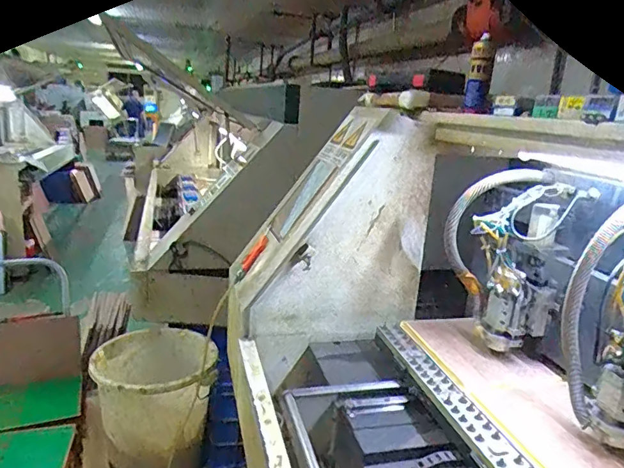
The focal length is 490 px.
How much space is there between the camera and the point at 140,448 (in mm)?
2060

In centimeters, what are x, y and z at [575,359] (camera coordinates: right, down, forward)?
(60.3, 28.7, 112.4)

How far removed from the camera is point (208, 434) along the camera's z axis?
2.156 metres

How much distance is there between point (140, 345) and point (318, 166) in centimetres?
131.4

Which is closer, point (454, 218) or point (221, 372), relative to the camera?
point (454, 218)

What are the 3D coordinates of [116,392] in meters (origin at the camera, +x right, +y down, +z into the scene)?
(-0.780, 0.630, 1.956)

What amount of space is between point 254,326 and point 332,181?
53.3cm

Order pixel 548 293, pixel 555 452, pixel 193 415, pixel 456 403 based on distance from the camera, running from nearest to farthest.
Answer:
pixel 555 452, pixel 456 403, pixel 548 293, pixel 193 415

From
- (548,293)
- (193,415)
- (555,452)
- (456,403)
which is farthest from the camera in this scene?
(193,415)

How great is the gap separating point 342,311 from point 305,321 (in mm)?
135

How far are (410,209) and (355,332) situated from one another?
47.6 centimetres

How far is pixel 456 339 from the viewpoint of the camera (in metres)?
1.525

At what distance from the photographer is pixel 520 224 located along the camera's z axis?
1368 millimetres

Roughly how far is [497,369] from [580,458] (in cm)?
35.1

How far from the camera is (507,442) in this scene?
109.4 cm

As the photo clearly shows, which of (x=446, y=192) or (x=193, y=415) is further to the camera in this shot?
(x=193, y=415)

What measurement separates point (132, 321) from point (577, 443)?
2.221 m

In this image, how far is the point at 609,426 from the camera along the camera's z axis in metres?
1.047

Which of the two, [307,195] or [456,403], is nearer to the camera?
[456,403]

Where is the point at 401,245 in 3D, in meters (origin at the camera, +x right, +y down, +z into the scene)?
(0.306, 0.041, 1.685)

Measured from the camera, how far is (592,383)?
1.097m

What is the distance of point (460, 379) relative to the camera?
4.338ft

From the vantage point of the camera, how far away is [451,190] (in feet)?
5.246
